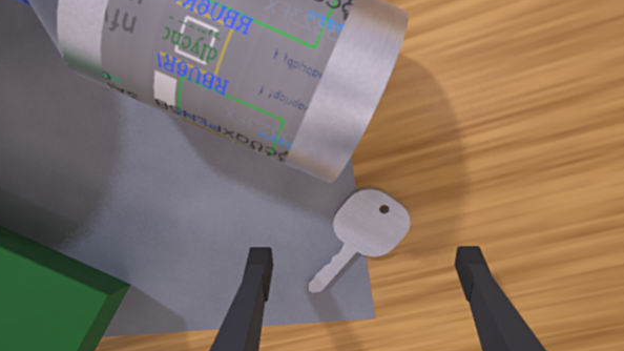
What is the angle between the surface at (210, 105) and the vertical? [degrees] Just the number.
64
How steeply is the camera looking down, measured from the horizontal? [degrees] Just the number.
65
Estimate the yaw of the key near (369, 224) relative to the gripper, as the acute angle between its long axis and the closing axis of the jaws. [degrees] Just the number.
53
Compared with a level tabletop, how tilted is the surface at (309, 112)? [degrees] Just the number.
5
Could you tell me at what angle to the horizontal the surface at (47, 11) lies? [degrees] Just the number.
37
